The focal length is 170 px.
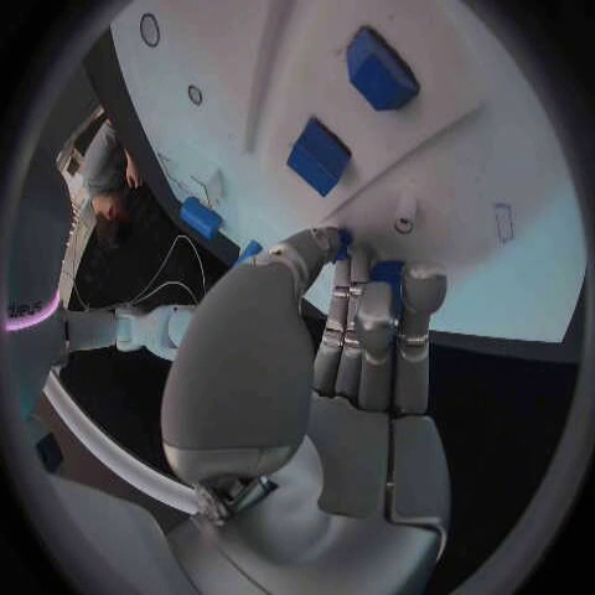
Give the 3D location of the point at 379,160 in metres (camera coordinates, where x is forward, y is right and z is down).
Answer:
(0.057, 0.034, -0.046)

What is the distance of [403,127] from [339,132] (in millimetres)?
26

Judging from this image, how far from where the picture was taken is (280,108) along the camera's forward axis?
0.06m

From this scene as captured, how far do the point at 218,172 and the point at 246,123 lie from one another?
0.08m

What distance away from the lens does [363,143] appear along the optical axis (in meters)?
0.06

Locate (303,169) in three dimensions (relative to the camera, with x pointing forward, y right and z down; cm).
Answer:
(6.3, 0.1, -4.3)

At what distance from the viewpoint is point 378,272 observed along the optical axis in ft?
0.42

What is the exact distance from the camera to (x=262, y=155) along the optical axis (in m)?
0.10

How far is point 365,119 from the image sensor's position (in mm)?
47

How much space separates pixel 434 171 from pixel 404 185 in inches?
0.65

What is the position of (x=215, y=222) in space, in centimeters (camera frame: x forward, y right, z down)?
(22.3, -12.5, -9.0)

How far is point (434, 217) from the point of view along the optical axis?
2.77 inches

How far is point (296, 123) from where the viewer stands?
0.06 metres

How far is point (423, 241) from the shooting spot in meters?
0.09

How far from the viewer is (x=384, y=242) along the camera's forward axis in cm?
11.1
